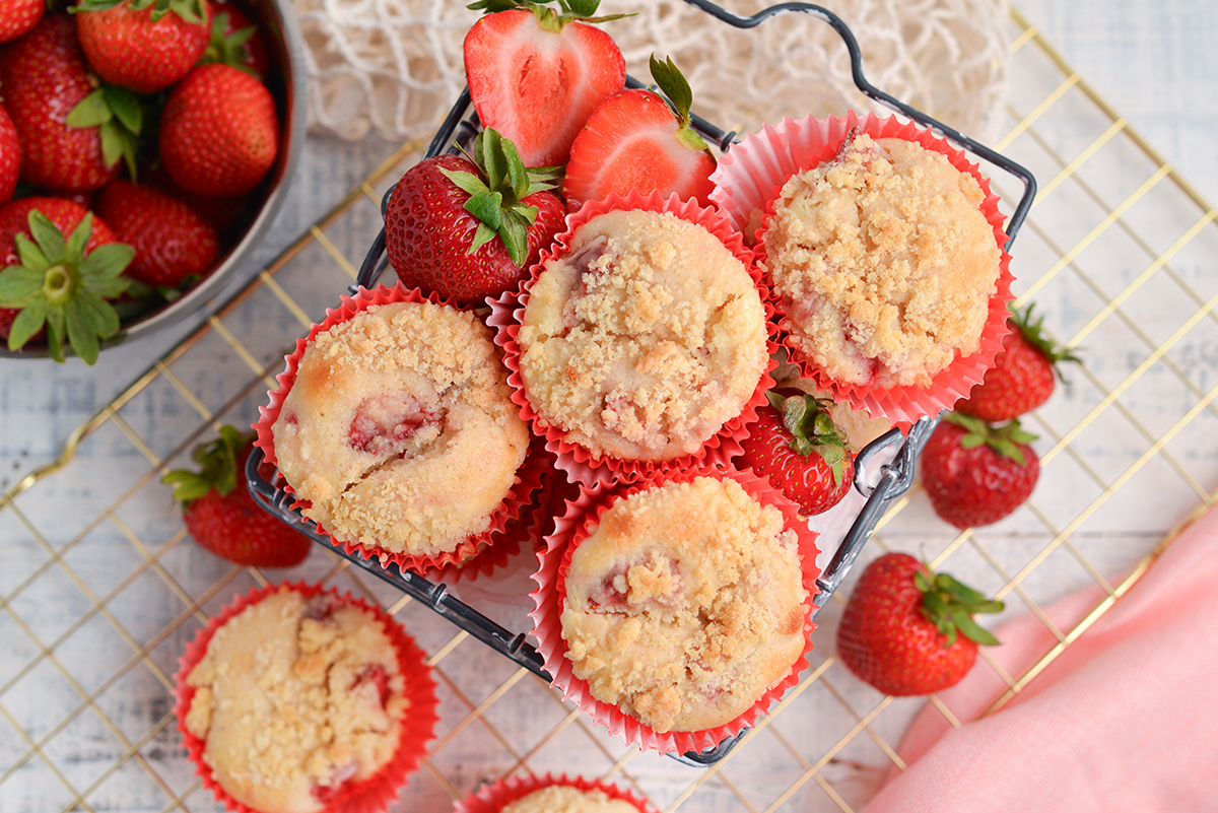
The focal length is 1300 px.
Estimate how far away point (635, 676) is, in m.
0.315
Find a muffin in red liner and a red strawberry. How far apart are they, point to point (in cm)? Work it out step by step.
Muffin in red liner: pixel (872, 311), depth ≈ 31.2 cm
Red strawberry: pixel (470, 221), depth ≈ 31.0 cm
Gap across the image ≈ 9.9 cm
Depth gap = 31.2 − 31.0 = 0.2 cm
Total distance = √(gap across the image² + depth gap²) = √(9.9² + 0.2²) = 9.9 cm
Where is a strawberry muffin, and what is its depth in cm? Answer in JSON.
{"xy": [684, 604], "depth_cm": 31.5}
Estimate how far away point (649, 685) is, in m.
0.316
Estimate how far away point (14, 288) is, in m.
0.382
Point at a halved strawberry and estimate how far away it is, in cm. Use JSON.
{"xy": [640, 145], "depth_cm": 32.6}
